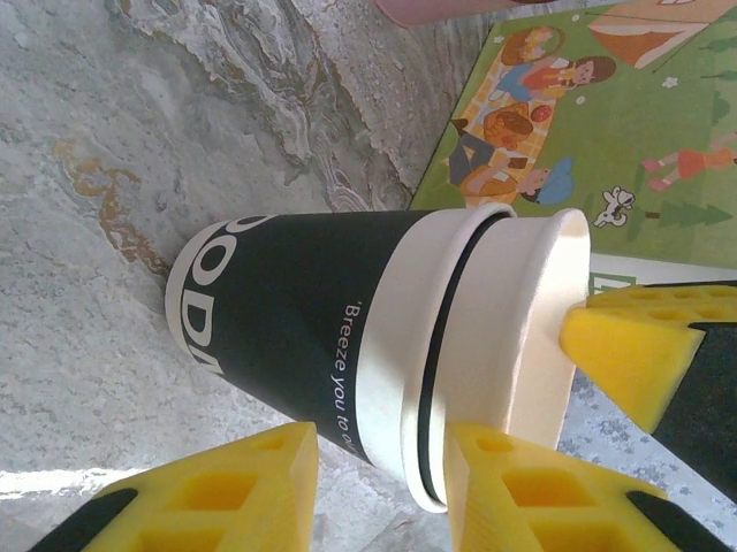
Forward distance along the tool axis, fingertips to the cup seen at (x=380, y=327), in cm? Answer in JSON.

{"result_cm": 1.6}

